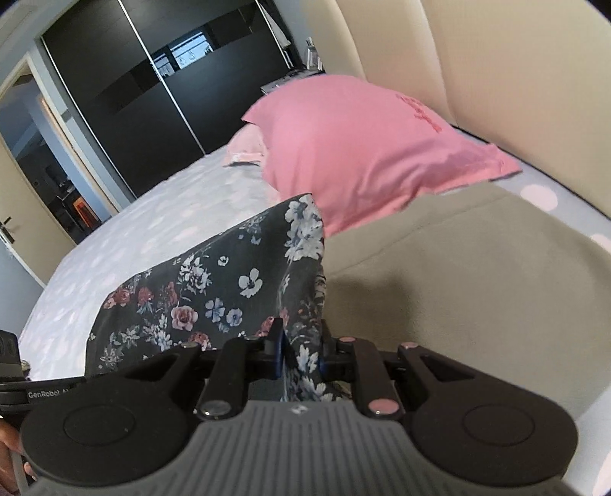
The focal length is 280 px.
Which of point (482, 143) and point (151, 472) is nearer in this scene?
point (151, 472)

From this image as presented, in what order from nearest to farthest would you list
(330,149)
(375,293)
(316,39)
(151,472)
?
(151,472)
(375,293)
(330,149)
(316,39)

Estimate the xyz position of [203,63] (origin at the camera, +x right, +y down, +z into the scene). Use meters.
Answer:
(-0.733, -1.409, 1.648)

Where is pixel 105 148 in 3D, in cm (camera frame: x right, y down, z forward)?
(-159.6, -86.6, 177.9)

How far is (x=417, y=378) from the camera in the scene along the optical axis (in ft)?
0.217

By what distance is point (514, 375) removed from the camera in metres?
0.157

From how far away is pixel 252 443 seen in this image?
0.045 meters

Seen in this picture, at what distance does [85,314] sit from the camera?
633 mm

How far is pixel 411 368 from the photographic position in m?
0.071

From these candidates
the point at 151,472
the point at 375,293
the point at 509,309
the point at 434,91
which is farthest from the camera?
the point at 434,91

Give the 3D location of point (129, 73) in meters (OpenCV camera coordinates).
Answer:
(-1.316, -1.383, 1.523)

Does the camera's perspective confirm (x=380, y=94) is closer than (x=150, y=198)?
Yes

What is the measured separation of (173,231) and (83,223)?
135.76 inches

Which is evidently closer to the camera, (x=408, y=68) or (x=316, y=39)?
(x=408, y=68)

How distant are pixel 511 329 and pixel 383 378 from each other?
0.606ft

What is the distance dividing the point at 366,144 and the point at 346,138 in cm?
3.7

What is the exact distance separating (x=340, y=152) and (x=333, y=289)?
26.9 centimetres

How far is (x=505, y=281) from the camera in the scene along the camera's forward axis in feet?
0.662

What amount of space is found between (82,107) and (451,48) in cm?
247.4

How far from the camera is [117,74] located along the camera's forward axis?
4.876 feet

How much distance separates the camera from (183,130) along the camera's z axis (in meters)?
1.899

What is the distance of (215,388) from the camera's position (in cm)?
6.1
